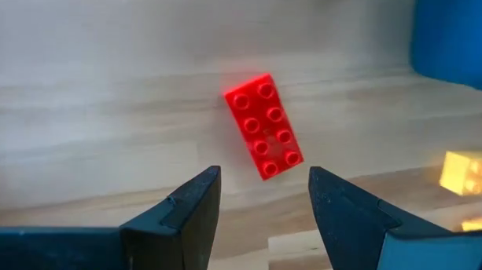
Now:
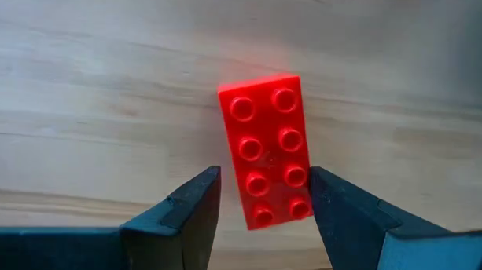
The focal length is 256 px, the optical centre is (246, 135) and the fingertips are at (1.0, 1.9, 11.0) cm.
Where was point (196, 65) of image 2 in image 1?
[202, 81]
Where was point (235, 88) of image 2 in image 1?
[234, 89]
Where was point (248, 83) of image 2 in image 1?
[240, 85]
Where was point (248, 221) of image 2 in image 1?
[261, 174]
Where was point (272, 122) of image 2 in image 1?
[261, 106]
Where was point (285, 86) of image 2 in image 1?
[263, 82]
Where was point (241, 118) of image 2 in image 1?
[241, 107]
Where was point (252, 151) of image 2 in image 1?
[253, 126]
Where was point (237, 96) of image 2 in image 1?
[236, 94]
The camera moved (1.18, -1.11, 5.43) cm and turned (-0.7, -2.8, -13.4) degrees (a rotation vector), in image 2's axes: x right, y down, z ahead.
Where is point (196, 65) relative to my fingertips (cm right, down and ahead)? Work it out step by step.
Match in image 1: (202, 81)
Lens distortion: small
Without the rotation = (202, 81) rotated by (0.7, 2.8, 13.4) degrees = (229, 71)
Disparity in x = 229 − 196 = 33 px
Pixels from centre = 229 − 246 = -17 px
Depth = (focal length × move right − pixels from centre × move ahead) / disparity = (256 × 1.18 − (-17) × 5.43) / 33 = (302.08 − (-92.31)) / 33 = 394.39 / 33 = 12.0 cm
Right of the camera = (x − centre x) × depth / focal length = (196 − 246) × 12.0 / 256 = -2.3 cm
Down from the camera = (y − centre y) × depth / focal length = (65 − 135) × 12.0 / 256 = -3.3 cm
From the fingertips = (right, down, depth) − fingertips = (-2.3, -3.3, 12.0) − (1.0, 1.9, 11.0) = (-3.3, -5.2, 1.0) cm
Is that point where the fingertips would close? no
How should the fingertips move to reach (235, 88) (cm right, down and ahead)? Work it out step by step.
Match in image 1: (234, 89)
Lens distortion: small
Without the rotation = (234, 89) rotated by (0.7, 2.8, 13.4) degrees = (258, 86)
Disparity in x = 258 − 235 = 23 px
Pixels from centre = 258 − 246 = 12 px
Depth = (focal length × move right − pixels from centre × move ahead) / disparity = (256 × 1.18 − 12 × 5.43) / 23 = (302.08 − 65.16) / 23 = 236.92 / 23 = 10.3 cm
Right of the camera = (x − centre x) × depth / focal length = (235 − 246) × 10.3 / 256 = -0.4 cm
Down from the camera = (y − centre y) × depth / focal length = (88 − 135) × 10.3 / 256 = -1.9 cm
From the fingertips = (right, down, depth) − fingertips = (-0.4, -1.9, 10.3) − (1.0, 1.9, 11.0) = (-1.4, -3.8, -0.7) cm
Is that point where the fingertips would close? no
